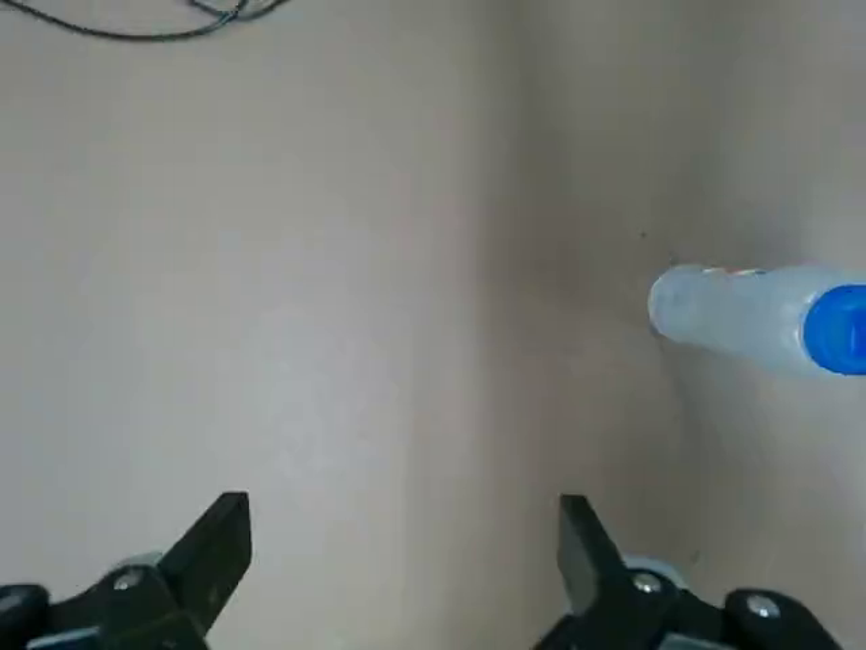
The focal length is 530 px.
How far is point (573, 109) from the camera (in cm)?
56.7
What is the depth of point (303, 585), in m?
0.62
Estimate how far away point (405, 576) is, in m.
0.62
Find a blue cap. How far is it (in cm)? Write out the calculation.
Pixel: (834, 328)
Edges: (834, 289), (834, 371)
Size in pixels = 371 - 289 = 82 px
Real size ≈ 5.6 cm
Distance = focal length × real size / size in pixels = 530 × 5.6 / 82 = 36.2 cm
